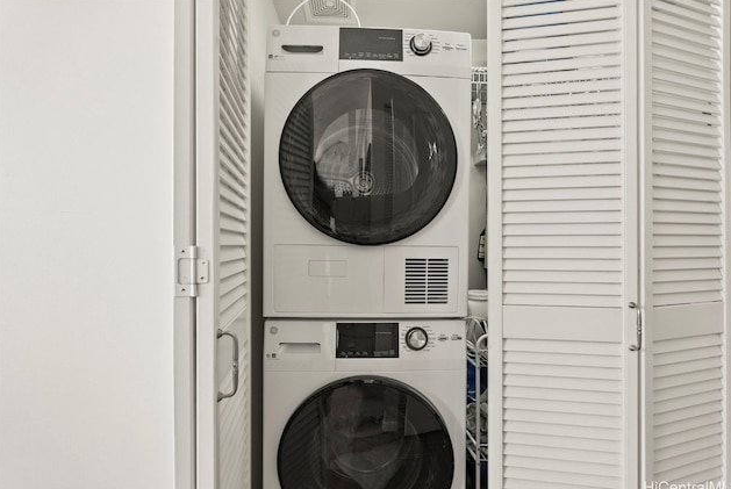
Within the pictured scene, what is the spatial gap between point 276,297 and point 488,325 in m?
0.76

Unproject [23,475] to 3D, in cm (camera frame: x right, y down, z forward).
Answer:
(-66, 45, 81)

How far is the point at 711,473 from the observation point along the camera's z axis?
130 centimetres

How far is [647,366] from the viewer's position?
121cm

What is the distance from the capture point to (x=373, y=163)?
1.54m

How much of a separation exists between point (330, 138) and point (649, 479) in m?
1.49

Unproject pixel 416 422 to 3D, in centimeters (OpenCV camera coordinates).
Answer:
(19, 64, 149)

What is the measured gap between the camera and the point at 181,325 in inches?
32.6

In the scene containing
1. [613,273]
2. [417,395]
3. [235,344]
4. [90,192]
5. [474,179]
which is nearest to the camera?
[90,192]

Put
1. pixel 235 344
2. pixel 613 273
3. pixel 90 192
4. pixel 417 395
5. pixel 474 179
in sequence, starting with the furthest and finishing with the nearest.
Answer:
pixel 474 179 → pixel 417 395 → pixel 613 273 → pixel 235 344 → pixel 90 192

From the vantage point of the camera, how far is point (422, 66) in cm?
155

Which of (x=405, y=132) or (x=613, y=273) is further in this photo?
(x=405, y=132)

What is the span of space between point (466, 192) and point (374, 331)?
631 millimetres

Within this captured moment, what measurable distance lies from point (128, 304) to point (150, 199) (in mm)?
213

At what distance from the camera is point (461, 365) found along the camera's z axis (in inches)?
60.9

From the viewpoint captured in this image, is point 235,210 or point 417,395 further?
point 417,395

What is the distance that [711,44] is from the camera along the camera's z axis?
4.33 feet

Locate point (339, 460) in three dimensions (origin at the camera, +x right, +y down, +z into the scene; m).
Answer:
(-0.09, 0.79, 1.50)

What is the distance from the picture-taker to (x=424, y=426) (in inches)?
58.8

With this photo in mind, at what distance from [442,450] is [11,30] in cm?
166

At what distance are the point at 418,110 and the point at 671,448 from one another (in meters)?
1.37

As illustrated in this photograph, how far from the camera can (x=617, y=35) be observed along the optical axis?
1236mm

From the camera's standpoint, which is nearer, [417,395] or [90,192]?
[90,192]
